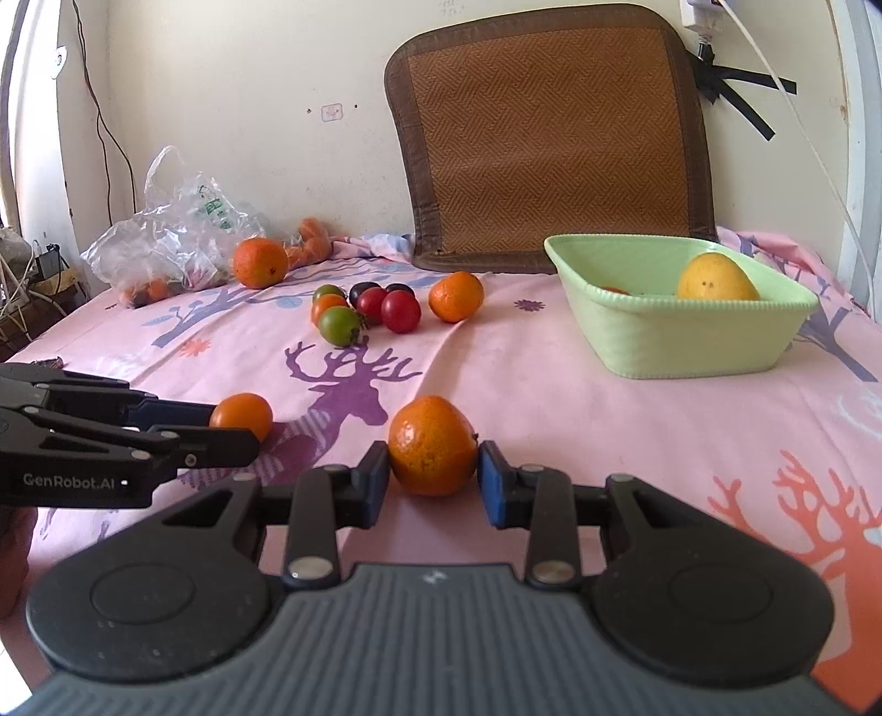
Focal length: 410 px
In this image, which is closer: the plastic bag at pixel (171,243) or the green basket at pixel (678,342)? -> the green basket
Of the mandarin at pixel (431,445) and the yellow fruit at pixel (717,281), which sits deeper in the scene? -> the yellow fruit
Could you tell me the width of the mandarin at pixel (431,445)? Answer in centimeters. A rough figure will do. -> 3 centimeters
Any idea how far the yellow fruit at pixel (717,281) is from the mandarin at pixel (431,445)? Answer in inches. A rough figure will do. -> 8 inches
